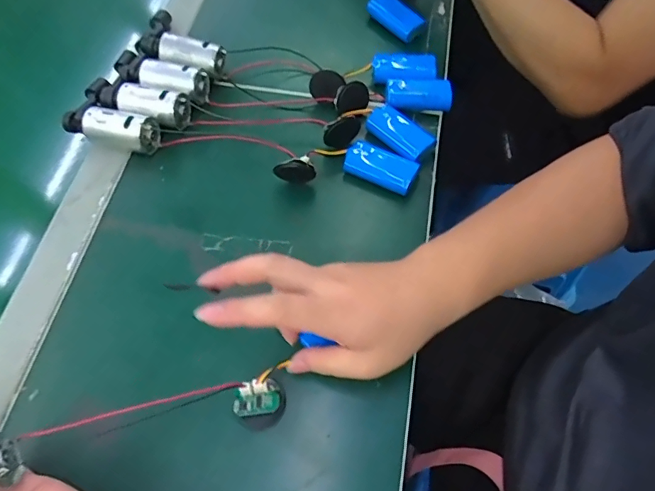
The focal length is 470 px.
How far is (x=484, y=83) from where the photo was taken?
0.651 metres

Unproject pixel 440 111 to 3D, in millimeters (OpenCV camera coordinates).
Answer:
(120, -141, 488)

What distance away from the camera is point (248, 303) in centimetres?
29.0

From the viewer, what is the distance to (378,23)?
0.549 m

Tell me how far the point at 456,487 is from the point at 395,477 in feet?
0.522

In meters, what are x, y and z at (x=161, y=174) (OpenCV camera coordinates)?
(-0.158, -0.068, 0.464)

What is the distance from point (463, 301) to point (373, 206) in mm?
165

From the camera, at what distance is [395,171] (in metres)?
0.442

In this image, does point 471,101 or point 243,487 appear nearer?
point 243,487

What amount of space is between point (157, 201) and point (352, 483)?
0.300 m

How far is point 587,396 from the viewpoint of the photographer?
32.4cm

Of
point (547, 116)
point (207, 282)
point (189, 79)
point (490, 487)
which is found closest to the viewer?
point (207, 282)

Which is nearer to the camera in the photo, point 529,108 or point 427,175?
point 427,175

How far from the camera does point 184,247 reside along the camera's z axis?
427mm

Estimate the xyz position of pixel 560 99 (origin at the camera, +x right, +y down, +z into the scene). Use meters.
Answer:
(0.265, -0.166, 0.519)

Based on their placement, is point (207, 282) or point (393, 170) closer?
point (207, 282)

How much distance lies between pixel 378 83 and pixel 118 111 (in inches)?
10.16

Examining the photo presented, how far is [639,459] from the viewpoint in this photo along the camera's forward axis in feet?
0.849

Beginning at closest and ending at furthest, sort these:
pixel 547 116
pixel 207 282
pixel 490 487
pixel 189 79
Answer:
pixel 207 282 < pixel 490 487 < pixel 189 79 < pixel 547 116

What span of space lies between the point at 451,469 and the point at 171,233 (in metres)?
0.357

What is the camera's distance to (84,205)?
0.451m

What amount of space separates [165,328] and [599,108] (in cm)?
51.1

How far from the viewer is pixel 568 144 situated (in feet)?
2.201
